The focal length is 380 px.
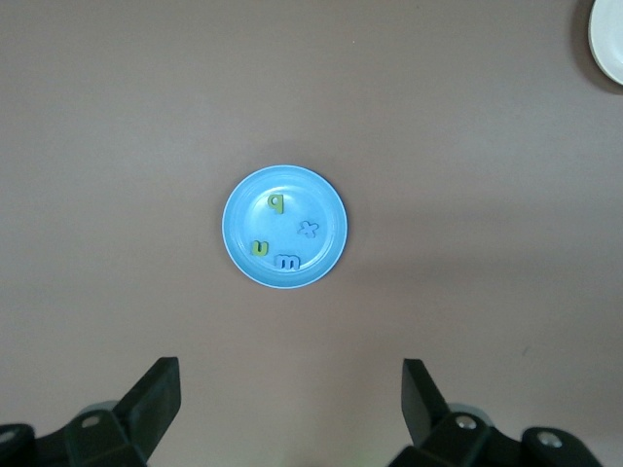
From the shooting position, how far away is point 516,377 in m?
0.671

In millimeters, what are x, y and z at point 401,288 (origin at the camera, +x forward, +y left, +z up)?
(644, -148, -87)

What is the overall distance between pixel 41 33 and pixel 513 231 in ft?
2.682

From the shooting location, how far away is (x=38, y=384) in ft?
2.206

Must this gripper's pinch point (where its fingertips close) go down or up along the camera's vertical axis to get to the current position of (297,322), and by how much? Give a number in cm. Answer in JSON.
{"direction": "down", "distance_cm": 8.5}

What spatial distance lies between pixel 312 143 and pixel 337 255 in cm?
18.4

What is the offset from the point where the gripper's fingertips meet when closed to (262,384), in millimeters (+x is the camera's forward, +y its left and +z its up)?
(509, 83, -201)

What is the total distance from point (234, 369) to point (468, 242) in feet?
1.517

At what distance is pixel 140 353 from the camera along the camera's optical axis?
664 mm

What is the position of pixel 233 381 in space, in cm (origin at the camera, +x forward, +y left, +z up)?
(67.2, 14.6, -25.8)

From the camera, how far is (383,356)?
26.15 inches

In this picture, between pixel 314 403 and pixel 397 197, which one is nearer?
pixel 397 197

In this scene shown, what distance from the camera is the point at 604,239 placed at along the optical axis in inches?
24.93

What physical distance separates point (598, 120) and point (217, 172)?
62.1 centimetres

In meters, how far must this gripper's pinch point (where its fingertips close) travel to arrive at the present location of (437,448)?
0.084

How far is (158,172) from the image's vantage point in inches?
24.15

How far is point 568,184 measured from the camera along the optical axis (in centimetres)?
61.8

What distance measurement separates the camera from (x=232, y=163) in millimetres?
611

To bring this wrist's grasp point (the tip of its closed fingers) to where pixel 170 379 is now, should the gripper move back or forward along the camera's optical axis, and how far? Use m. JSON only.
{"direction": "back", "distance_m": 0.021}

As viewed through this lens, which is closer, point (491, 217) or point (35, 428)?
point (491, 217)

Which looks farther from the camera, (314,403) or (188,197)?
(314,403)

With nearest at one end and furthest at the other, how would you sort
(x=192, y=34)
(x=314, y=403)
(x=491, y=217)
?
(x=192, y=34)
(x=491, y=217)
(x=314, y=403)

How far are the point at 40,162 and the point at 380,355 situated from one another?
0.655 m

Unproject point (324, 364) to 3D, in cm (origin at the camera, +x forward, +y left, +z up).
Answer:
(66.7, -1.8, -22.4)

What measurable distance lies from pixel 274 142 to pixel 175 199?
188 mm

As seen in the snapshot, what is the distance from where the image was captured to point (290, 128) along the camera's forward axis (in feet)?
1.979

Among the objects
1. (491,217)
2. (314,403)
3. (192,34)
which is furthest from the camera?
(314,403)
